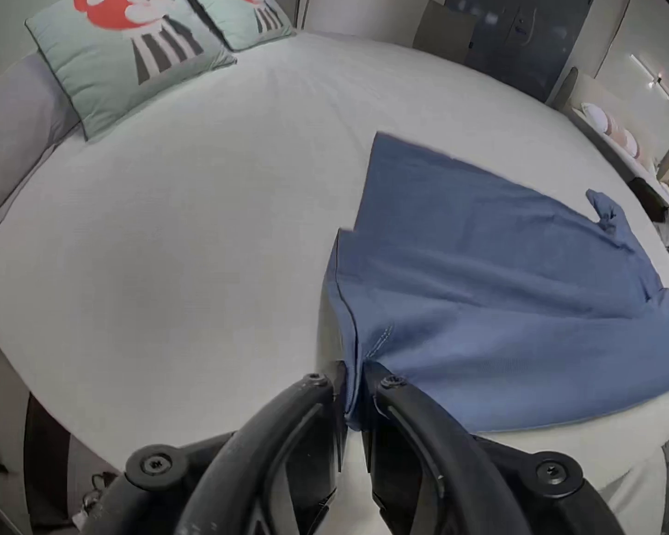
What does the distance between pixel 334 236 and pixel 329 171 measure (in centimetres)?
9.2

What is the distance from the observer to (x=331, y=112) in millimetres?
354

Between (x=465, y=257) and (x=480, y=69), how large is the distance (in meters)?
2.962

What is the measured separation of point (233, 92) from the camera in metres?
0.378

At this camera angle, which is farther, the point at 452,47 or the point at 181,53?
the point at 452,47

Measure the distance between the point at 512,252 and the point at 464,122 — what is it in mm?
344

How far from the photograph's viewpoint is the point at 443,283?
0.188 metres

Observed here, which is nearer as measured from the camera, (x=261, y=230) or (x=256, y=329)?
(x=256, y=329)

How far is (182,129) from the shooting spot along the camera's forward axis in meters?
0.297

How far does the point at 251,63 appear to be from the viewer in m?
0.494

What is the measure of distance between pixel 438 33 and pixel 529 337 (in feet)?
6.568

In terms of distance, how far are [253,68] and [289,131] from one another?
1.122 ft

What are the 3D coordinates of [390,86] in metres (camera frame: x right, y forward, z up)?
(0.114, 0.472, 0.392)

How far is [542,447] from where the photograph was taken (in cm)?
12.9

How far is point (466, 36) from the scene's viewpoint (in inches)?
45.11

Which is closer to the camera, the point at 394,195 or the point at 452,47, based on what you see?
the point at 394,195

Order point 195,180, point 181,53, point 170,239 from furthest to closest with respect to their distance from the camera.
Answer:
point 181,53
point 195,180
point 170,239

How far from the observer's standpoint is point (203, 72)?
1.419 feet

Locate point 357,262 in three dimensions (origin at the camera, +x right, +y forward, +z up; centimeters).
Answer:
(1.7, 19.8, 0.4)

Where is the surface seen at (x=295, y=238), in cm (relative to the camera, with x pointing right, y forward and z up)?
(-3.2, 21.5, 2.3)

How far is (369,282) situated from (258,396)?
0.107 m

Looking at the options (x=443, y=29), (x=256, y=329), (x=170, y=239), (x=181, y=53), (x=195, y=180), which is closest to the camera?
(x=256, y=329)

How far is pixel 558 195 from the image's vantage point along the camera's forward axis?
1.071 feet
